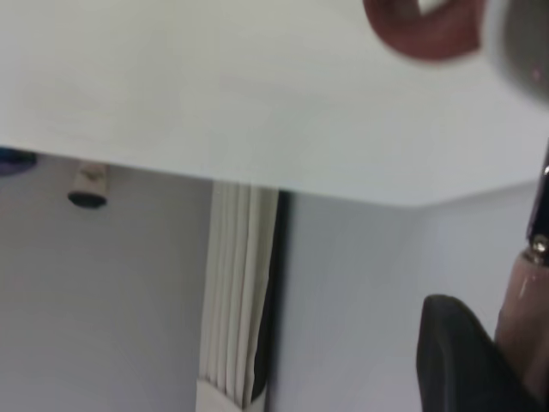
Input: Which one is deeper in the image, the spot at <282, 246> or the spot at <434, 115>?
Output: spot at <282, 246>
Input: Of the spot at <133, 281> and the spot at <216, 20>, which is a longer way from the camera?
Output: spot at <133, 281>
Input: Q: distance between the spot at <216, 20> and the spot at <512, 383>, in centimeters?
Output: 21.8
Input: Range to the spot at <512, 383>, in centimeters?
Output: 8.8
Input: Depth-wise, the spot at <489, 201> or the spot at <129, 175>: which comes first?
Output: spot at <489, 201>
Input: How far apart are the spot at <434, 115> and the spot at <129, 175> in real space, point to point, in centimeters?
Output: 105.9
